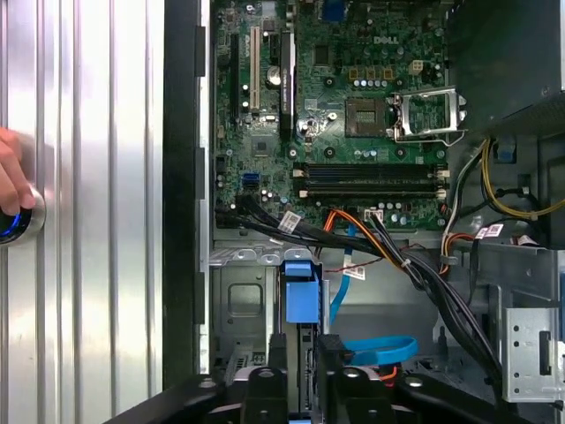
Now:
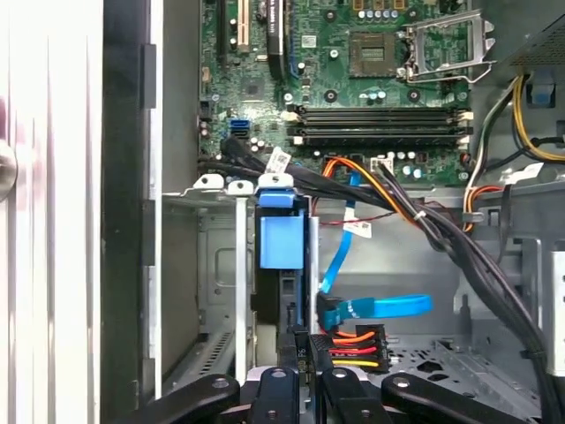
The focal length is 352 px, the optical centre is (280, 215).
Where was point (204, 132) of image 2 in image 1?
[220, 184]
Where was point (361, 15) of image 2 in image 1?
[356, 83]
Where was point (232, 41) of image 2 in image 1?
[245, 104]
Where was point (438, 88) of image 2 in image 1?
[420, 147]
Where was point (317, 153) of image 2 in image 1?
[318, 203]
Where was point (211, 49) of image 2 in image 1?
[225, 108]
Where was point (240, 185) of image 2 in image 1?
[269, 258]
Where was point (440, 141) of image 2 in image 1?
[422, 195]
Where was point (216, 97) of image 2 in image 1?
[230, 152]
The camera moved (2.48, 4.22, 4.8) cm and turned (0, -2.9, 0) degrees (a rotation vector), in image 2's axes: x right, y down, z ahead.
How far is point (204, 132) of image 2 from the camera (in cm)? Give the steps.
Same point in image 1: (220, 184)
Lens distortion: small
With the camera's turn undone = (220, 184) rotated by (0, 2.9, 0) degrees = (238, 184)
Parallax in y = 184 − 132 = 52 px
Pixels from centre = 184 − 215 = -31 px
Depth = (focal length × move down − pixels from centre × move ahead) ÷ parallax = (352 × 4.22 − (-31) × 4.8) ÷ 52 = (1485.44 − (-148.8)) ÷ 52 = 1634.24 ÷ 52 = 31.4 cm
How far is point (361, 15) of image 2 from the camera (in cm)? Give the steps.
Same point in image 1: (356, 83)
Lens distortion: small
With the camera's turn undone = (356, 83) rotated by (0, 2.9, 0) degrees = (375, 81)
Parallax in y = 81 − 15 = 66 px
Pixels from centre = 81 − 215 = -134 px
Depth = (focal length × move down − pixels from centre × move ahead) ÷ parallax = (352 × 4.22 − (-134) × 4.8) ÷ 66 = (1485.44 − (-643.2)) ÷ 66 = 2128.64 ÷ 66 = 32.3 cm
